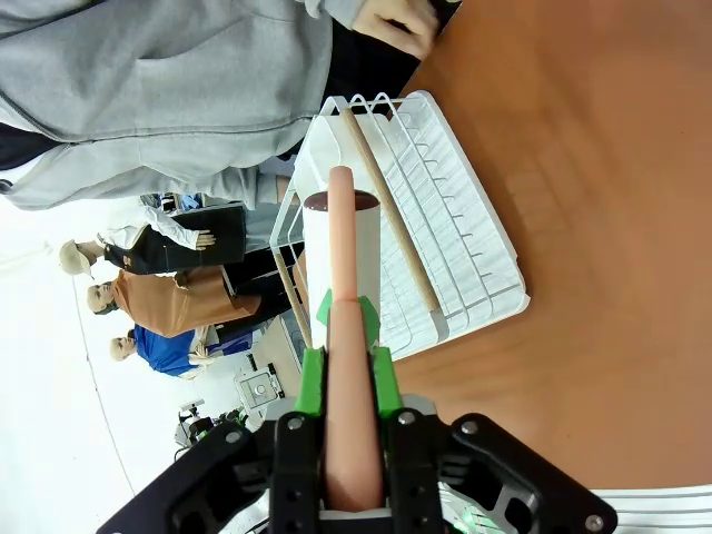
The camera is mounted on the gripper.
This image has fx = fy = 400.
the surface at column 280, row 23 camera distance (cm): 45.3
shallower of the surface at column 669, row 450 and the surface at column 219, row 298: surface at column 669, row 450
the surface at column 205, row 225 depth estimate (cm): 194.1
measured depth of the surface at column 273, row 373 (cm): 246.9
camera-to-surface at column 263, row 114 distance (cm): 54.1
